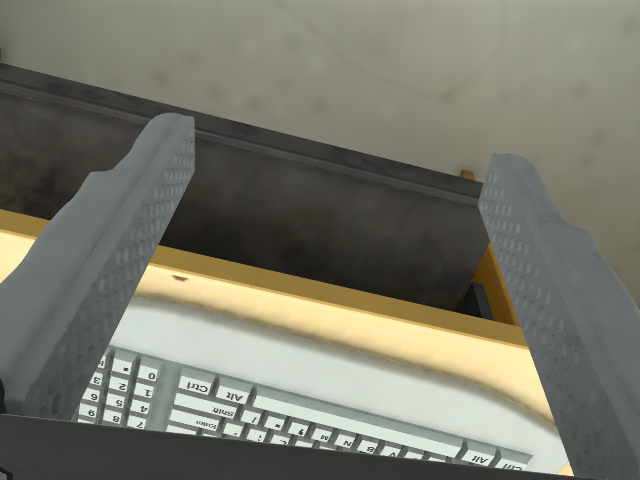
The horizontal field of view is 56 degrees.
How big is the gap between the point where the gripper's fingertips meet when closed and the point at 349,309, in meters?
0.271

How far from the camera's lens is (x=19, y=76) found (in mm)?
455

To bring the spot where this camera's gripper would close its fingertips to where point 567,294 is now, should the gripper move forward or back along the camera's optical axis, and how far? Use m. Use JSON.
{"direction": "back", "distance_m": 0.056}

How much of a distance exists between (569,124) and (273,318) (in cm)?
89.6

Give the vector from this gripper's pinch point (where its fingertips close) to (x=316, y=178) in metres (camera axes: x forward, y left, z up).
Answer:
(0.319, 0.009, 0.028)

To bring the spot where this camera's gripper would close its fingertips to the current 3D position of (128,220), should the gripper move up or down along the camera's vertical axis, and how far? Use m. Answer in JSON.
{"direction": "down", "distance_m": 0.018}

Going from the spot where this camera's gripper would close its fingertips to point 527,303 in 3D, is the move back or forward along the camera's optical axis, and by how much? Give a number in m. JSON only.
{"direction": "back", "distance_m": 0.042}

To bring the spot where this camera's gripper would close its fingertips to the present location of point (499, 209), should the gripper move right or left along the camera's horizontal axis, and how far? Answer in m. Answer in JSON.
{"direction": "right", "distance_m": 0.039}

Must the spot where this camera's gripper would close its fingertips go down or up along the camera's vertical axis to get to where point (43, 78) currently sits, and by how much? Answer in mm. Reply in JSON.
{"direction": "up", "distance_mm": 103}

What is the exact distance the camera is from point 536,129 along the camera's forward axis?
1131 mm

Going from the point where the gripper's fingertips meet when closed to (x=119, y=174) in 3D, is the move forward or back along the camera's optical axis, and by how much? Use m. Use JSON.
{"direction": "back", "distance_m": 0.039}

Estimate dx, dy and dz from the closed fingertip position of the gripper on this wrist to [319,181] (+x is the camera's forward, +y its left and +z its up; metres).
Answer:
(0.320, 0.006, 0.026)

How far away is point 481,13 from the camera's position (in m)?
1.023

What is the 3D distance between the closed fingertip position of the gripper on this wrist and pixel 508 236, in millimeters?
51

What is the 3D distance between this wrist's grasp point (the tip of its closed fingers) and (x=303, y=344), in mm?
281

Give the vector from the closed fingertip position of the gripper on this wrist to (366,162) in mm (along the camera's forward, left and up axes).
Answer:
(314, -32, 40)

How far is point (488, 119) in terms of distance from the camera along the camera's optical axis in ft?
3.689

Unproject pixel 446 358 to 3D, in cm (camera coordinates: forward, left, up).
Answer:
(44.7, -9.5, -8.9)

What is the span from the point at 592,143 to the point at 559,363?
3.798 ft

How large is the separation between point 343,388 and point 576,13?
2.834 feet
